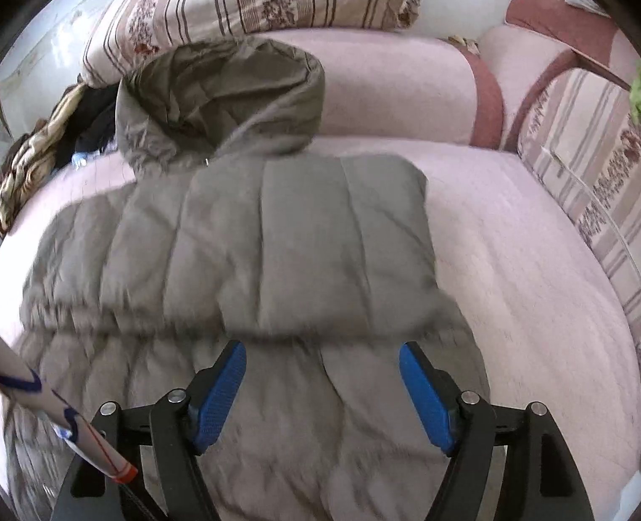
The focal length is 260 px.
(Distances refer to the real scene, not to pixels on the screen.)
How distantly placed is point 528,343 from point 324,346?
0.665ft

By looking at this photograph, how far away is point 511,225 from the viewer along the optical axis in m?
0.283

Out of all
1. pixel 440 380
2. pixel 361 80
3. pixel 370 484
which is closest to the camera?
pixel 440 380

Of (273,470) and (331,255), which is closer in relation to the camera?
(273,470)

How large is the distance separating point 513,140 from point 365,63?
0.371 metres

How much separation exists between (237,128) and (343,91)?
0.197 m

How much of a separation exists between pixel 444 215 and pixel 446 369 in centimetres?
20.5

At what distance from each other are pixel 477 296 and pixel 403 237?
0.111 meters

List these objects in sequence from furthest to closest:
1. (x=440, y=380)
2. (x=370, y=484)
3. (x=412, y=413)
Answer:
(x=412, y=413)
(x=370, y=484)
(x=440, y=380)

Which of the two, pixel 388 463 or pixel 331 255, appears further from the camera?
pixel 331 255

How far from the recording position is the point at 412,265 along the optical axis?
0.571 feet

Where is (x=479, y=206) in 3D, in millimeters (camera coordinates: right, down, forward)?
(217, -77, 302)

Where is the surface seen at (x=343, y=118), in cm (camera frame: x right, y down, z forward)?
(3.9, -25.0, 40.8)

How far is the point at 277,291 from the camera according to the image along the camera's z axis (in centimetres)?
15.6

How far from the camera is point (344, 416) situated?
13.1 centimetres

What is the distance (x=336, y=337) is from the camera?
15.6cm

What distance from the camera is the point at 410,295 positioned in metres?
0.163

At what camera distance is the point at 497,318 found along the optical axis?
20.1cm

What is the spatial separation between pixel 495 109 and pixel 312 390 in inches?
23.31

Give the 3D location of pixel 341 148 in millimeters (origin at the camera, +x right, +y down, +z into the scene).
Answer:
(34, -180, 388)

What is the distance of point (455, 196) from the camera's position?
0.311 metres

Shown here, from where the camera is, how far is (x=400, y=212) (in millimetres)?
190

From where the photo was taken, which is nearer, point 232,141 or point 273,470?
point 273,470
